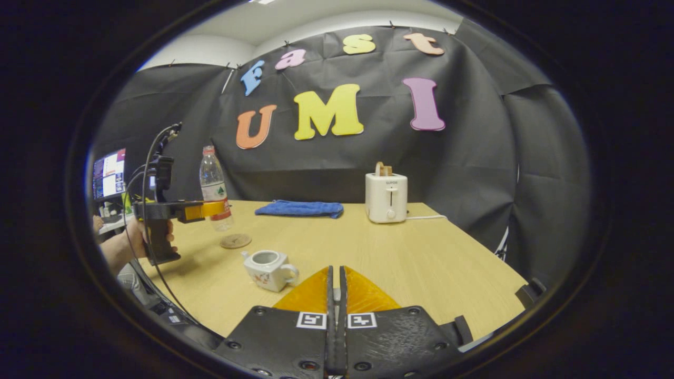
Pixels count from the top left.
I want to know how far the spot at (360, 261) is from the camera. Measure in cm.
30.9 centimetres
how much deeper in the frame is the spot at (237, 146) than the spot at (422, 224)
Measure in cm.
43.3 centimetres
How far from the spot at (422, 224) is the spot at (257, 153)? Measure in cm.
92.2 centimetres
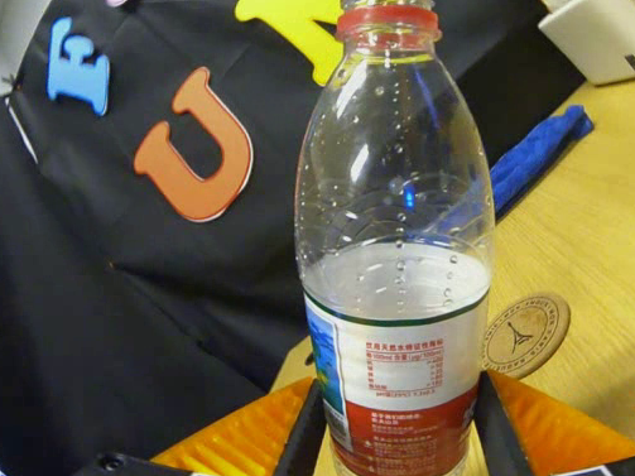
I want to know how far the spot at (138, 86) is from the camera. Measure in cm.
75.7 centimetres
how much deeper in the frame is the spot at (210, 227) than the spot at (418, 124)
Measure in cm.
70.5 centimetres
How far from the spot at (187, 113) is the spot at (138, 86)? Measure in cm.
15.8 centimetres
